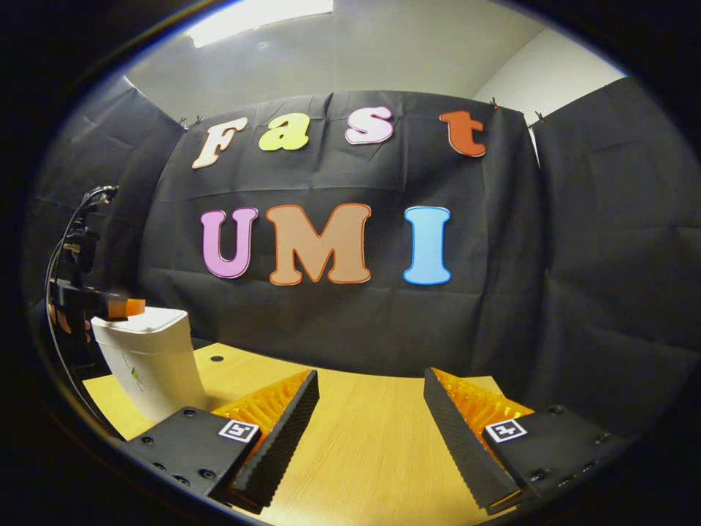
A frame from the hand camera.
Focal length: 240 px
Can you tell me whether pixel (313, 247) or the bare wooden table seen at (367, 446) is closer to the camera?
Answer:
The bare wooden table seen at (367, 446).
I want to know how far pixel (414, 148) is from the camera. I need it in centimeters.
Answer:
About 75.1 centimeters.
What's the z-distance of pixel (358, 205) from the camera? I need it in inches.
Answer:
About 31.4 inches.
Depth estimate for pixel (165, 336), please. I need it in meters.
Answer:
About 0.318 meters.
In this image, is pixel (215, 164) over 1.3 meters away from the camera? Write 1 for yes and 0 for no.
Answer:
0
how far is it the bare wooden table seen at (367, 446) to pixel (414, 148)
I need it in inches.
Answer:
About 38.9 inches.
